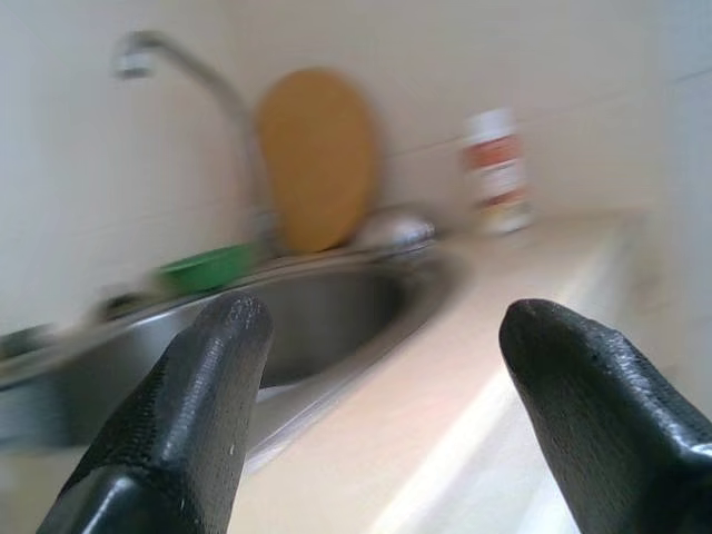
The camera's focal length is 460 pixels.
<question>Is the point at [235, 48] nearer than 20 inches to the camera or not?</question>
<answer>no</answer>
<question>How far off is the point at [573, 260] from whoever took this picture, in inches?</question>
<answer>It's roughly 15.1 inches from the lens.</answer>
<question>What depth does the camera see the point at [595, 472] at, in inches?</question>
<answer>I'd say 2.7 inches.</answer>
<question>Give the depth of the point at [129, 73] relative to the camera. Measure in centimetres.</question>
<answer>Around 67.0 centimetres.</answer>
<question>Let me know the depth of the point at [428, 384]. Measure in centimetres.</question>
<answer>Roughly 24.2 centimetres from the viewpoint.</answer>
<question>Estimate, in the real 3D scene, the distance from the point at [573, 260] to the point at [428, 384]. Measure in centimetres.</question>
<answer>I get 21.4 centimetres.</answer>
